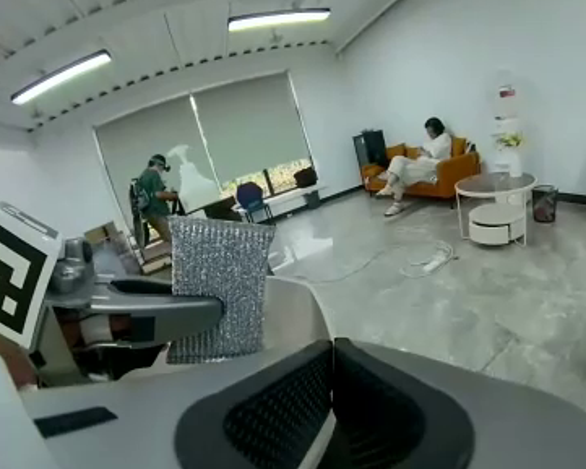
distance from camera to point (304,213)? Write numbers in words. Four hundred eleven centimetres.
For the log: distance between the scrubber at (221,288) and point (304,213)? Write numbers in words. Three hundred ninety-three centimetres.
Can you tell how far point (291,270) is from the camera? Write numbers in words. Two hundred thirty-one centimetres.
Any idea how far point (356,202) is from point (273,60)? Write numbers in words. Two hundred eighty-three centimetres.
